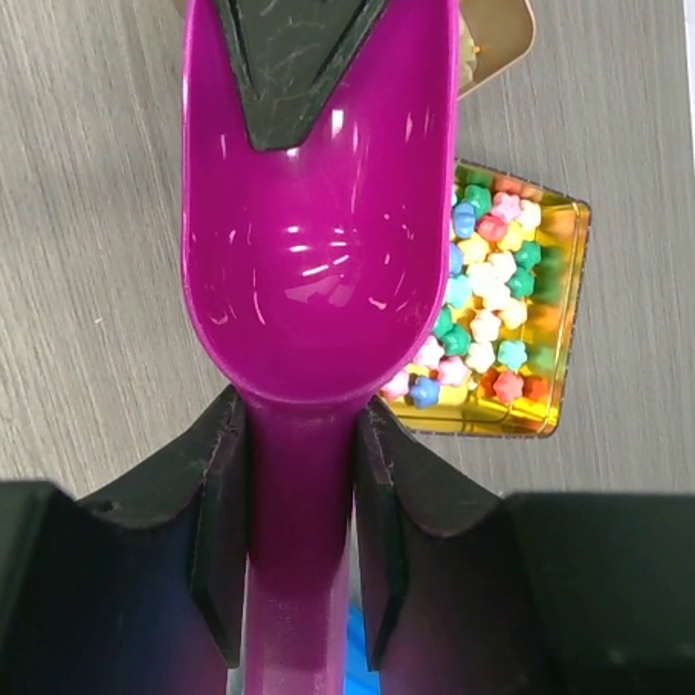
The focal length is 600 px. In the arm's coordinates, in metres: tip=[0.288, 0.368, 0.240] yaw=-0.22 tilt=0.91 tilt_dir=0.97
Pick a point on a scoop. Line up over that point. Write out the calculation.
Scoop: pixel (316, 240)
Spot straight below the gripper: (147, 340)
Error right in the image ≈ -0.003 m
Error up in the image ≈ 0.038 m
Image right, in the arm's axes = (cos(yaw), sin(yaw)) = (cos(-0.22), sin(-0.22)) = (0.976, -0.218)
Image up, in the arm's axes = (-sin(yaw), cos(yaw)) = (0.218, 0.976)
Move = error right × image right + error up × image up = -0.003 × (0.976, -0.218) + 0.038 × (0.218, 0.976) = (0.005, 0.038) m
Target = tip + move = (0.288, 0.368) + (0.005, 0.038) = (0.293, 0.406) m
Distance to move = √(0.005² + 0.038²) = 0.038 m
Already lined up (within 0.02 m)? 0.038 ≥ 0.02, so no
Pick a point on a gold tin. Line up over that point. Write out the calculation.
Gold tin: pixel (469, 411)
Spot straight below the gripper: (147, 340)
Error right in the image ≈ 0.230 m
Error up in the image ≈ -0.057 m
Image right, in the arm's axes = (cos(yaw), sin(yaw)) = (cos(-0.22), sin(-0.22)) = (0.976, -0.218)
Image up, in the arm's axes = (-sin(yaw), cos(yaw)) = (0.218, 0.976)
Move = error right × image right + error up × image up = 0.230 × (0.976, -0.218) + (-0.057) × (0.218, 0.976) = (0.212, -0.106) m
Target = tip + move = (0.288, 0.368) + (0.212, -0.106) = (0.500, 0.262) m
Distance to move = √(0.212² + (-0.106)²) = 0.237 m
Already lined up (within 0.02 m)? 0.237 ≥ 0.02, so no
